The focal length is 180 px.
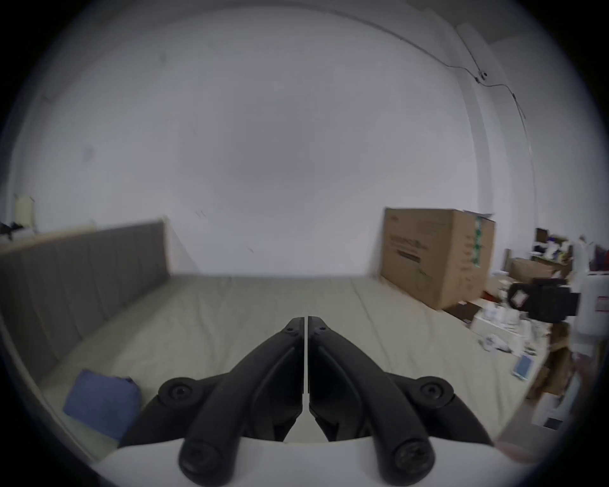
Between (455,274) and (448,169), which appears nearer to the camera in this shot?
(455,274)

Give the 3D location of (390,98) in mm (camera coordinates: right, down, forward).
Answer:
(725, -1236, 1085)

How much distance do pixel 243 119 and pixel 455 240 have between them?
1.414 metres

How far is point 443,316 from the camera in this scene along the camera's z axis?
0.639 metres

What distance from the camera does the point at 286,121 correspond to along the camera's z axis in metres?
1.012

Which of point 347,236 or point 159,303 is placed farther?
point 347,236

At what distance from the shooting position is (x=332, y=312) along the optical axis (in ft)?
2.449

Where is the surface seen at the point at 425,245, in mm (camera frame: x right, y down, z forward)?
(649, 8, 829)

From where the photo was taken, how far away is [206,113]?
903 mm

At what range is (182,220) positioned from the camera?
100.7 centimetres

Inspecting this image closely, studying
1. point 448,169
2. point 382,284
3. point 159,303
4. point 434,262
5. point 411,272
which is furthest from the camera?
point 448,169

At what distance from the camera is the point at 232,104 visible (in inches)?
36.33

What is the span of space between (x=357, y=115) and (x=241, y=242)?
122.3 cm

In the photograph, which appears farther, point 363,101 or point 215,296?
point 363,101

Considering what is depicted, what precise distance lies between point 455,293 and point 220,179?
1.509m

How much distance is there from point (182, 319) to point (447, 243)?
1208 mm

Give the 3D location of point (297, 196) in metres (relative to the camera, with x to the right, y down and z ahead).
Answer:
(-0.045, -0.305, 1.111)

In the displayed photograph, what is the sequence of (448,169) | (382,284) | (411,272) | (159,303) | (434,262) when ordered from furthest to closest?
(448,169) → (382,284) → (411,272) → (434,262) → (159,303)

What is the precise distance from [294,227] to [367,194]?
55.8 centimetres

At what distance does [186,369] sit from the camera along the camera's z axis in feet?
1.132

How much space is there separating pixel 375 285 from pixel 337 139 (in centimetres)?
101.0

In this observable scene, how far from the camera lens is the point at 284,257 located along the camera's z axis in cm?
115.7

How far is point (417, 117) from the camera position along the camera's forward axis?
3.775 ft
